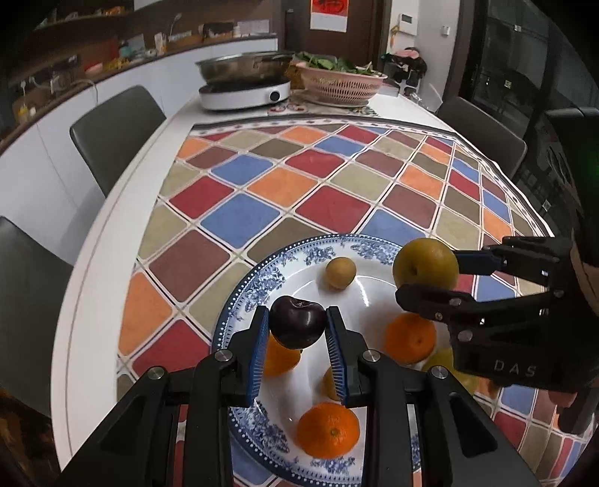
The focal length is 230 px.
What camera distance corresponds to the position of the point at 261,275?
0.19 metres

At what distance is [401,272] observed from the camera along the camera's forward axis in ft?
0.50

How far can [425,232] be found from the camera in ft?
0.79

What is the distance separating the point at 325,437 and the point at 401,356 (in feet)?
0.25

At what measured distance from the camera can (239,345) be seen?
0.08 meters

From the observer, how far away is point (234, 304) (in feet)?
0.56

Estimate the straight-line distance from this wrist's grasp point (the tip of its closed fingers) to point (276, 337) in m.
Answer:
0.02

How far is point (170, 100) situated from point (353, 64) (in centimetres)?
133.1

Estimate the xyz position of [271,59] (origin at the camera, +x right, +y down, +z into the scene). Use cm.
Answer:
(-5.5, -42.2, 36.2)

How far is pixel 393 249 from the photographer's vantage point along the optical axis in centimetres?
20.8

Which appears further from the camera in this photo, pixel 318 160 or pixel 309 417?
pixel 318 160

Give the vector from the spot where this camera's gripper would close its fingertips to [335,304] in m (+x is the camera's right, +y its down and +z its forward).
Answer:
(0.031, 0.006, 0.054)

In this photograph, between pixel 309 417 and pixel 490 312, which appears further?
pixel 309 417

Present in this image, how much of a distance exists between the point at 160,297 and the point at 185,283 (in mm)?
29

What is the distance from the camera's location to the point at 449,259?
5.18 inches

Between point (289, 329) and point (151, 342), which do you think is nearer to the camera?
point (289, 329)

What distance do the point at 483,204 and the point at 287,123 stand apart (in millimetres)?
405

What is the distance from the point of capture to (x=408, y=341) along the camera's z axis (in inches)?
5.32

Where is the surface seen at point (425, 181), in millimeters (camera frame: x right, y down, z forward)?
(201, -114, 308)

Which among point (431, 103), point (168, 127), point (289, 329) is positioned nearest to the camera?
point (289, 329)

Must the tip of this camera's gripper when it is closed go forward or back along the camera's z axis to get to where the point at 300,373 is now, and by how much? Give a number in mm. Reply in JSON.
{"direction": "forward", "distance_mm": 20}

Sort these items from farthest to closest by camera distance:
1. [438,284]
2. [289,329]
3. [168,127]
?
[168,127] → [438,284] → [289,329]

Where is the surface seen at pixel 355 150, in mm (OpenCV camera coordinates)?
(98, -177, 352)

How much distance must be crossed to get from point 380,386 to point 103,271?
28.8 centimetres

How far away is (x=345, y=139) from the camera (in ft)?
1.23

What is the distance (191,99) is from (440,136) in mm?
796

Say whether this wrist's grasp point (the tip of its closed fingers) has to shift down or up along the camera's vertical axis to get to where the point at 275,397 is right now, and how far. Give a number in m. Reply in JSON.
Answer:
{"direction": "down", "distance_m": 0.064}
